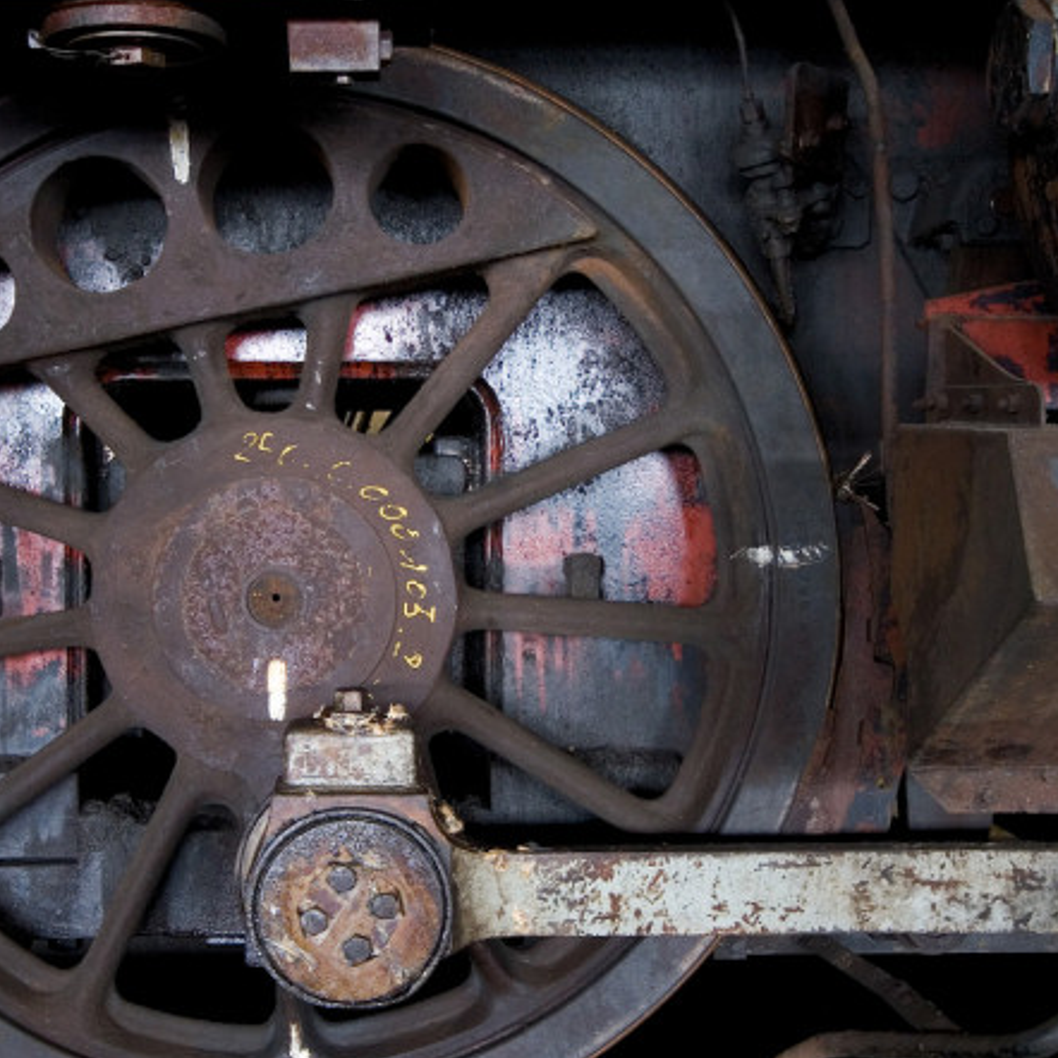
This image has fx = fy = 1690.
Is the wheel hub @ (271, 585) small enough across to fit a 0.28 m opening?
nope
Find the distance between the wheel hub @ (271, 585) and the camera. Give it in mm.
2080 mm
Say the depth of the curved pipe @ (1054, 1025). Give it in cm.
196 cm
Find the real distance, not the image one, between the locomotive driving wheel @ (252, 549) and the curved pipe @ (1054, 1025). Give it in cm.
110 cm
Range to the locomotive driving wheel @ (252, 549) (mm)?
2087 mm
